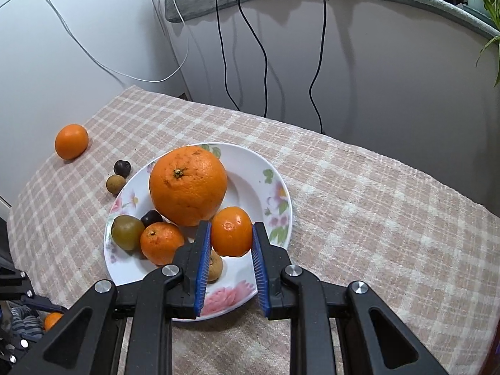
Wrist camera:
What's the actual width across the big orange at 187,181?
6.7 centimeters.

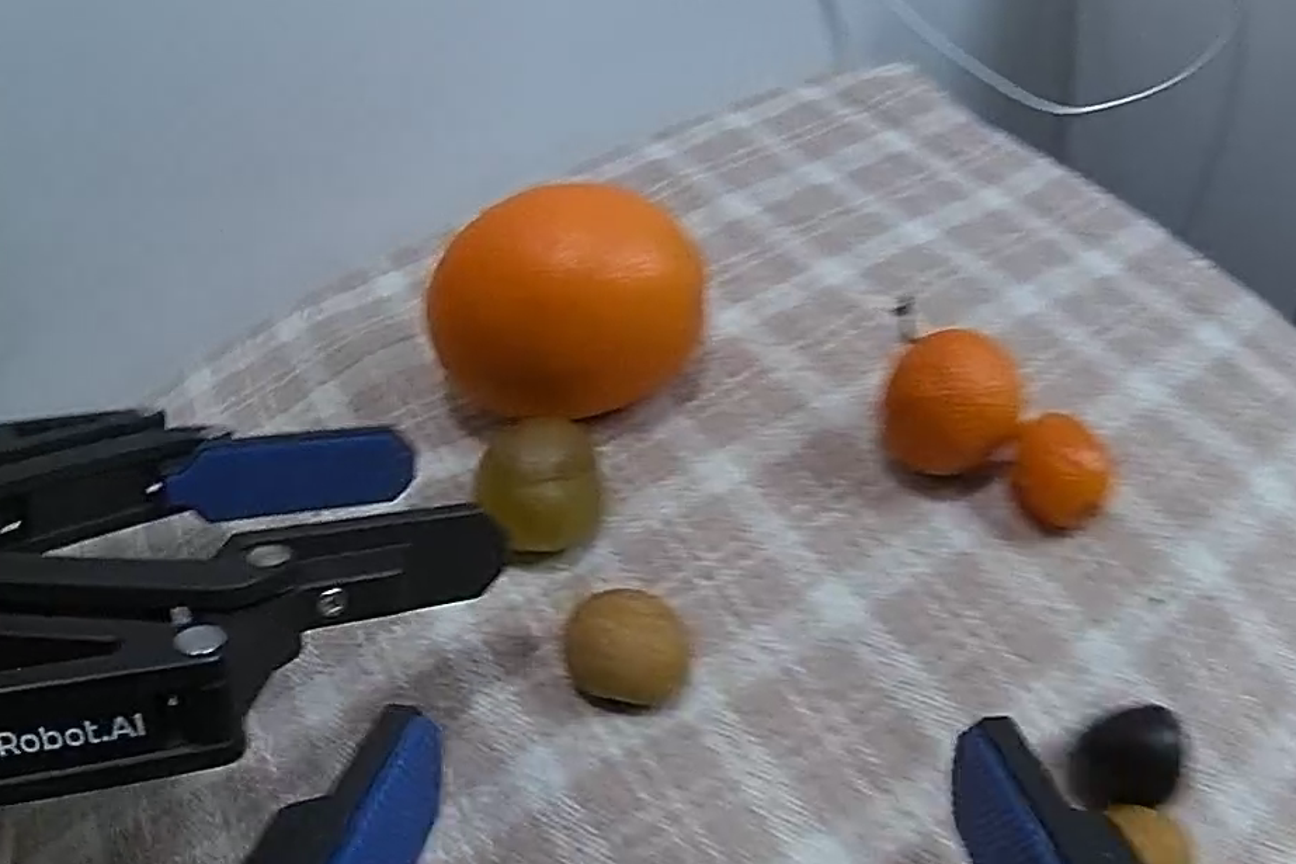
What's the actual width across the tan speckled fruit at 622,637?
2.6 centimeters.

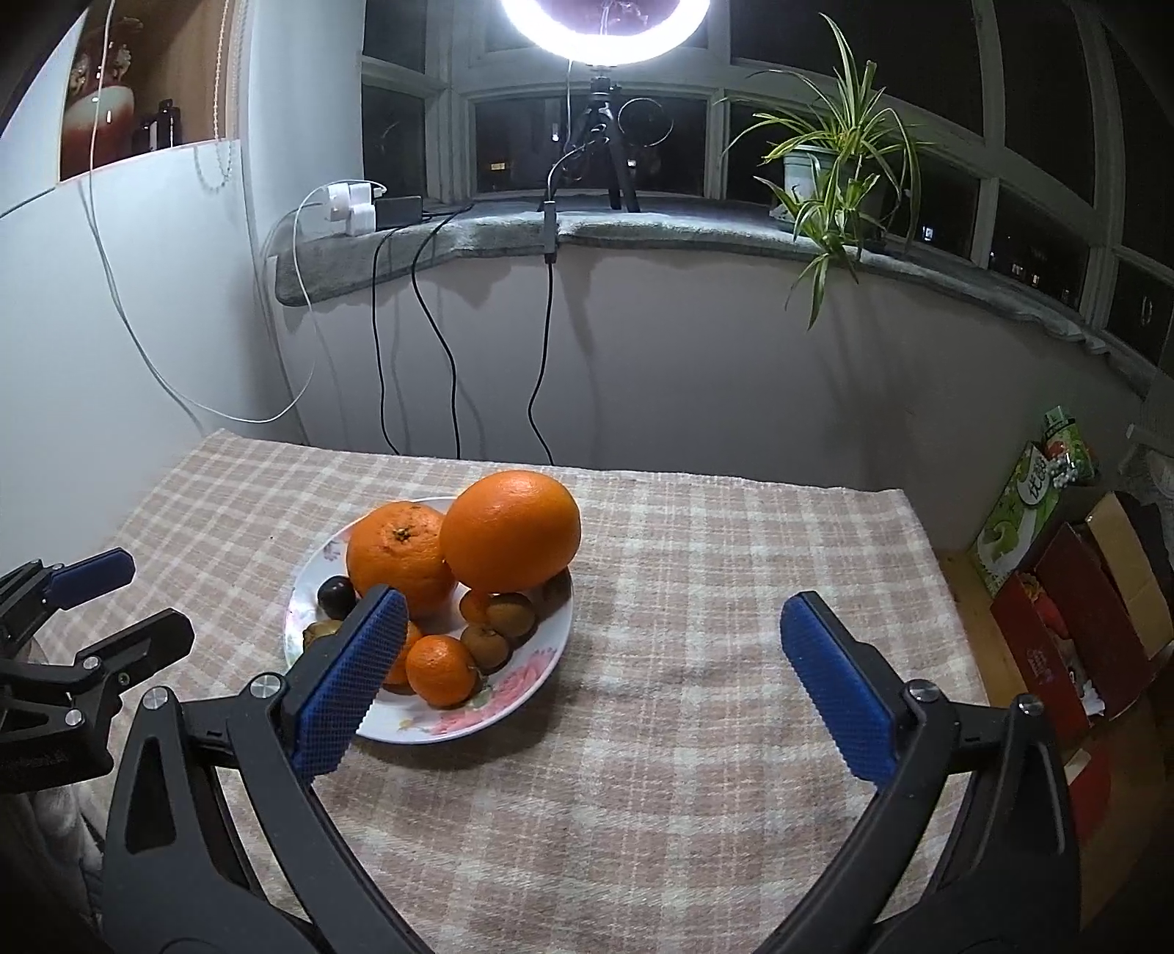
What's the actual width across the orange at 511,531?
7.4 centimeters.

